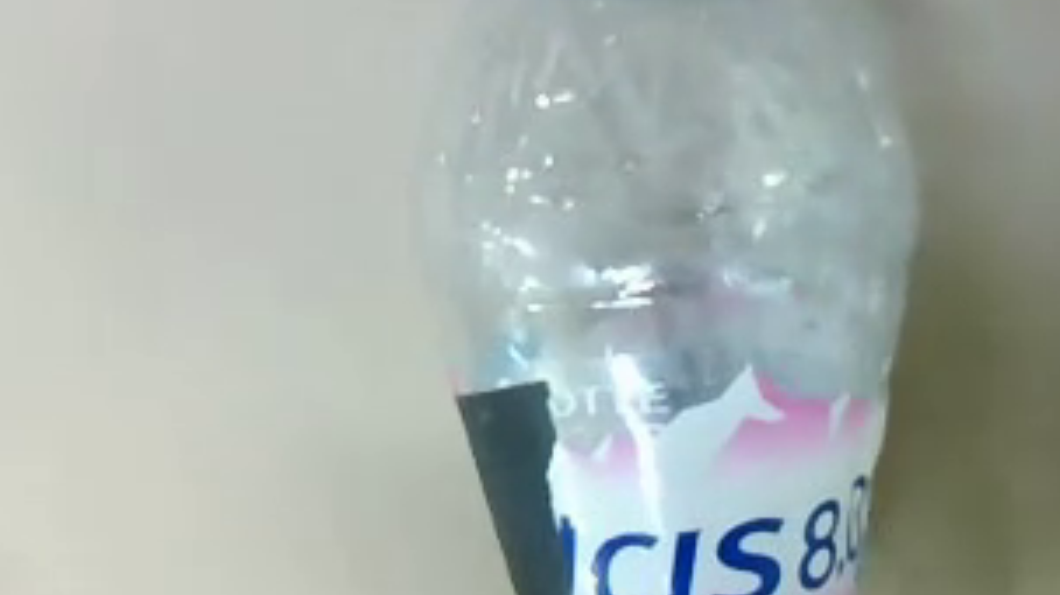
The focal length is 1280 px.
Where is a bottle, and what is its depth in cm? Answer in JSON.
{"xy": [673, 187], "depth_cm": 9.4}
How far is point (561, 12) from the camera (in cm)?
10.0
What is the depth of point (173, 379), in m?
0.179
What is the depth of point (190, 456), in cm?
18.2
